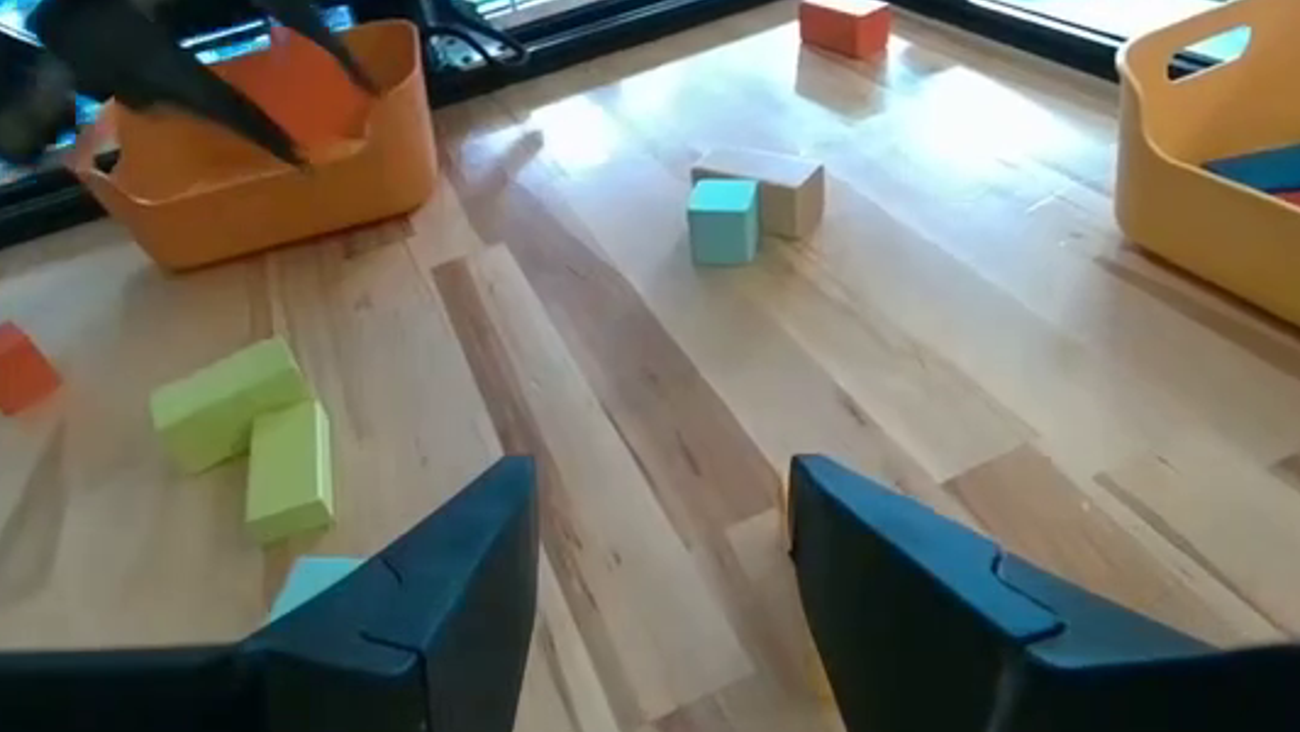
Prompt: Nudge the light green bar block @ [206, 408] a little rightward in the picture: are the red block @ [845, 20] and the light green bar block @ [206, 408] then closer together or further apart?
Response: closer together

Prompt: Dragging a cursor across the photo from the right edge to the left edge, which would it pass first, the light green bar block @ [206, 408] or the red block @ [845, 20]?
Response: the red block

Prompt: With +z pointing forward from the camera, does the light green bar block @ [206, 408] have the lesser z coordinate compared with the red block @ [845, 20]?
Response: yes

Prompt: Which statement about distance from the camera is true: the red block @ [845, 20] is nearer or the light green bar block @ [206, 408] is nearer?
Response: the light green bar block is nearer

